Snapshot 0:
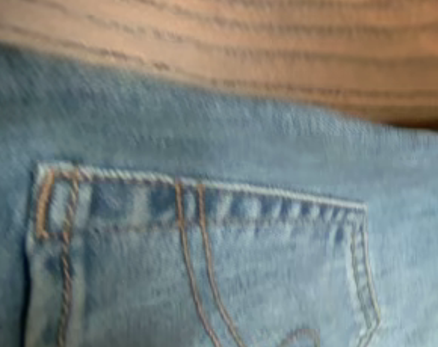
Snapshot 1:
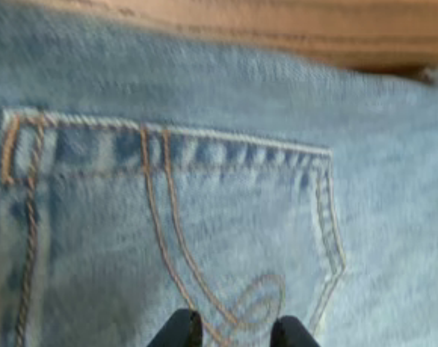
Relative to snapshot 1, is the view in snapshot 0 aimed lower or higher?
higher
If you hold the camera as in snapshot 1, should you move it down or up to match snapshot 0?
up
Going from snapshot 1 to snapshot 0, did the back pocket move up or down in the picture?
down
